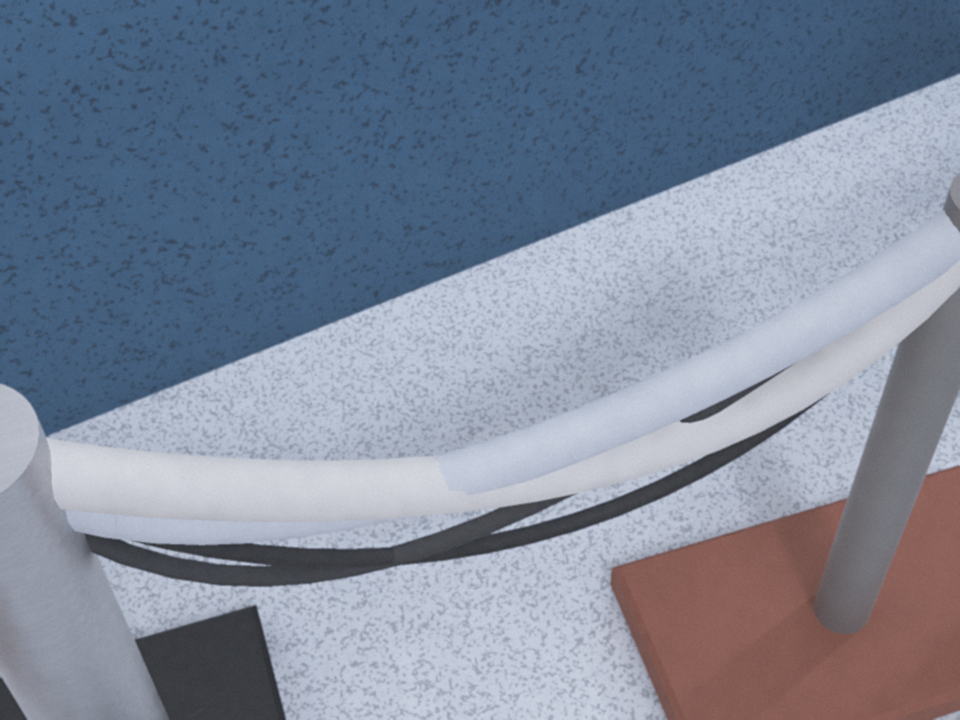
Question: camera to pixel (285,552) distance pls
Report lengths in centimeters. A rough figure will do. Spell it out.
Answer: thirty-four centimetres

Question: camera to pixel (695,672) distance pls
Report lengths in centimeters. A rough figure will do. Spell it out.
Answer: forty-five centimetres

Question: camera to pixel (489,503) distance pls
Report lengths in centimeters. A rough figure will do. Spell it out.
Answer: thirty-three centimetres

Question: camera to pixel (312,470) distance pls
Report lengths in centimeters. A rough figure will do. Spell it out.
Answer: thirty-two centimetres

